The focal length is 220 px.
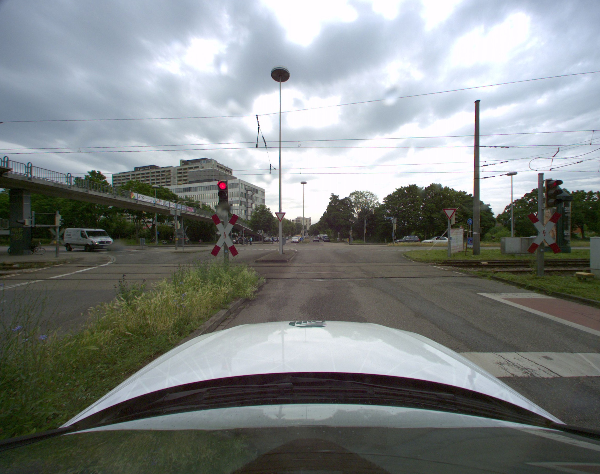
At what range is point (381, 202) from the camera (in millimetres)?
58367

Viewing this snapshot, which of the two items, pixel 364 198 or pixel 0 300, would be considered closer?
pixel 0 300

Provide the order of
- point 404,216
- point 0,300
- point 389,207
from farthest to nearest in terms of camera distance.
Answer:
point 389,207, point 404,216, point 0,300

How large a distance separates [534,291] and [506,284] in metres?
0.81

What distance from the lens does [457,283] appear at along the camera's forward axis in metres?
7.06

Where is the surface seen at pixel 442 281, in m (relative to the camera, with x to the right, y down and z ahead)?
(4.54, 1.50, 7.37)

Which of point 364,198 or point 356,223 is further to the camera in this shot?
point 364,198

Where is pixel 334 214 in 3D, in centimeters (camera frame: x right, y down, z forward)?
(883, -608, 6480)

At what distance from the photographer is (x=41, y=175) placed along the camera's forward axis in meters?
17.7

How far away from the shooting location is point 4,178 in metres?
15.5

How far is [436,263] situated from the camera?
12834mm

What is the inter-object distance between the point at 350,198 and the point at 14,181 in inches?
2596

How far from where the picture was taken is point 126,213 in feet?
158

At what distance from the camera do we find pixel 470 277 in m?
8.13

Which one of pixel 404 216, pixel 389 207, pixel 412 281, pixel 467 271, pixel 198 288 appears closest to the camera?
pixel 198 288

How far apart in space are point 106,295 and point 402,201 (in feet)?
177

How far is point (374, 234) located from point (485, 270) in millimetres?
53737

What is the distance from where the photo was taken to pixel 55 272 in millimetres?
10124

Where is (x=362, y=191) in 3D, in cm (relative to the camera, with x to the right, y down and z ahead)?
(1736, -1288, 6650)

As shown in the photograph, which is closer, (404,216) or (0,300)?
(0,300)

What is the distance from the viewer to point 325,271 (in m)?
9.95

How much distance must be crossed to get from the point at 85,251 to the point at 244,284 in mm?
25750

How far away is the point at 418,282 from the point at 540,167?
42.2 feet
